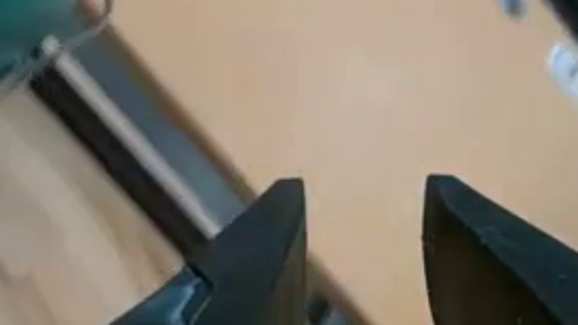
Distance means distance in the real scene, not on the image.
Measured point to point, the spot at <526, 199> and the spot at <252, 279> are 0.829 m apart.
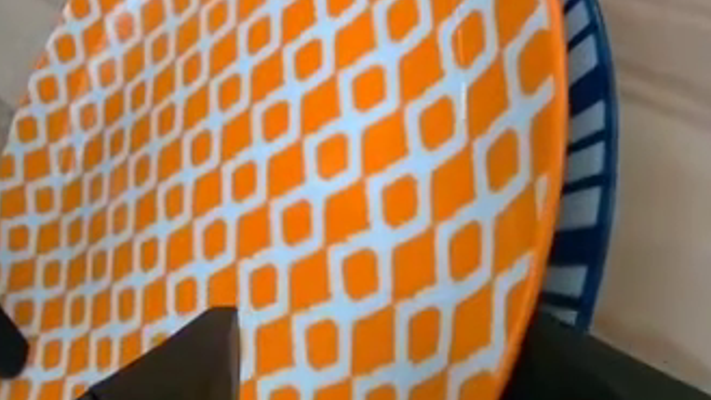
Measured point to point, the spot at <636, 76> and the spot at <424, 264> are 0.057 m apart.
